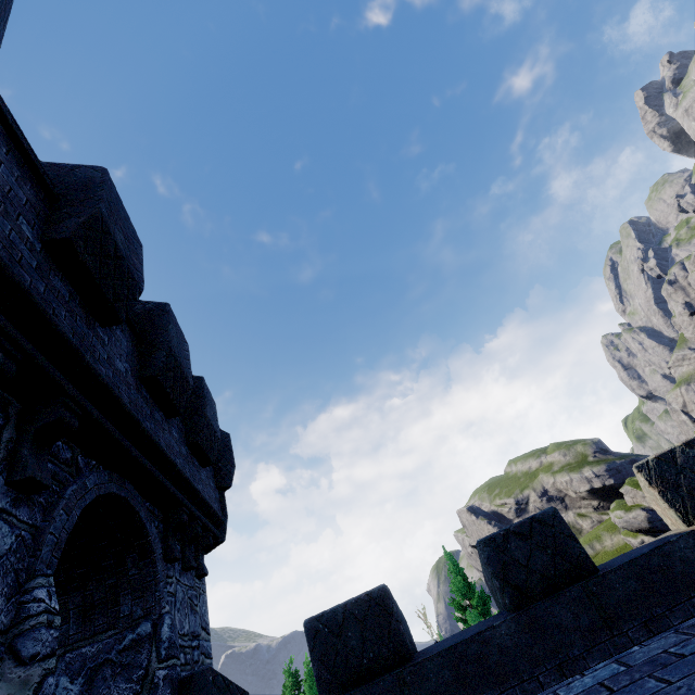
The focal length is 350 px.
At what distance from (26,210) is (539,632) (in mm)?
7718

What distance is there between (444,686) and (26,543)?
4930mm

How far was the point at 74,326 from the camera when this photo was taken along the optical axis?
398 centimetres

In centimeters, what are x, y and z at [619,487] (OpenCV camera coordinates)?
(4934, 2531, 6303)

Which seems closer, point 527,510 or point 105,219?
point 105,219

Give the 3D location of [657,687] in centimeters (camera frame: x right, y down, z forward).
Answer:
(133, 146, 149)

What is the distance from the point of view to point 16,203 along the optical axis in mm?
3438

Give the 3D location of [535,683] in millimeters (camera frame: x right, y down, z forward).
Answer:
(2281, 4069, 4207)

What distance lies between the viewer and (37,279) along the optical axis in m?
3.47

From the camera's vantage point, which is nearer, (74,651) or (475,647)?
(475,647)

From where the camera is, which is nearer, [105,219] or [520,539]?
[105,219]

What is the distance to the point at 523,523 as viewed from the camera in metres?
5.30

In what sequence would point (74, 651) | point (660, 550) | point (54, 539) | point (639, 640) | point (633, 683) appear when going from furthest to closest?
point (74, 651) > point (660, 550) > point (639, 640) > point (54, 539) > point (633, 683)

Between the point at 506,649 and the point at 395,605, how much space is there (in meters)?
1.54

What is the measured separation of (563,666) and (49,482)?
6.17 meters

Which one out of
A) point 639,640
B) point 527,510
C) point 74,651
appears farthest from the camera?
point 527,510

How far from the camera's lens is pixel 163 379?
594cm

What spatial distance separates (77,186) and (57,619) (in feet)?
15.6

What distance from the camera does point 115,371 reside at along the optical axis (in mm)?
4812

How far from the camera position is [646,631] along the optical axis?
4.29 m

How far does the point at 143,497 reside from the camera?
233 inches

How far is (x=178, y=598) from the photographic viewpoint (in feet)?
21.0

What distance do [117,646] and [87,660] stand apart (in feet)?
1.29
